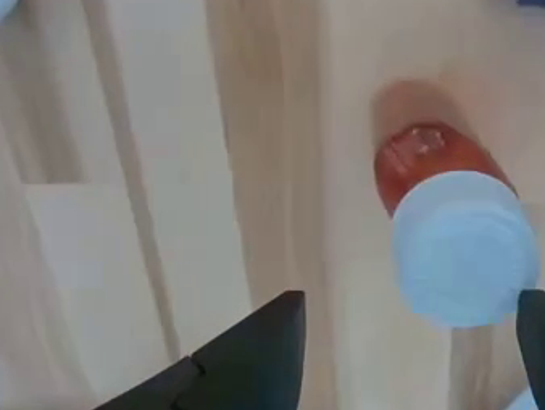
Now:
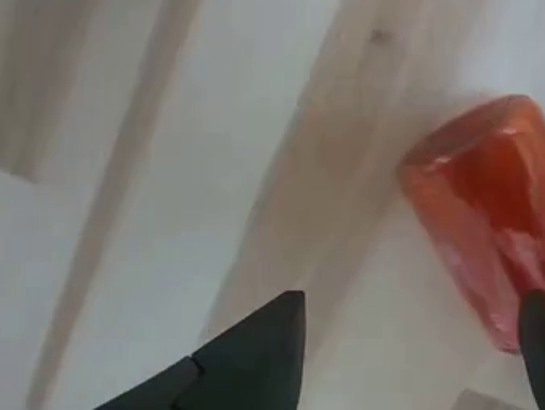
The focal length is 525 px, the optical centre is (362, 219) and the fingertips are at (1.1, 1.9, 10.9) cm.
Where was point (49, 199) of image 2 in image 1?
[100, 190]
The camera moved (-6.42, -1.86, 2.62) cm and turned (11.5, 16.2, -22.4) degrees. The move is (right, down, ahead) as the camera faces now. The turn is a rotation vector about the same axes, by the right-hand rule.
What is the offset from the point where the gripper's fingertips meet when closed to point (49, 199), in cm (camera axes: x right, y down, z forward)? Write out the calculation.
Same point in image 1: (100, 190)
Lens distortion: small
With the camera's turn undone = (100, 190) rotated by (-11.5, -16.2, 22.4) degrees = (-96, 149)
Shift in x = -96 − 49 = -145 px
Pixels from centre = -96 − 362 = -458 px
Depth = (focal length × move right − pixels from centre × move ahead) / shift = (525 × (-6.42) − (-458) × 2.62) / (-145) = (-3370.5 − (-1199.96)) / (-145) = -2170.54 / (-145) = 15.0 cm
Right of the camera = (x − centre x) × depth / focal length = (49 − 362) × 15.0 / 525 = -8.9 cm
Down from the camera = (y − centre y) × depth / focal length = (199 − 219) × 15.0 / 525 = -0.6 cm
Offset = (right, down, depth) − fingertips = (-8.9, -0.6, 15.0) − (1.1, 1.9, 10.9) = (-10.0, -2.5, 4.1) cm
Between the fingers? no
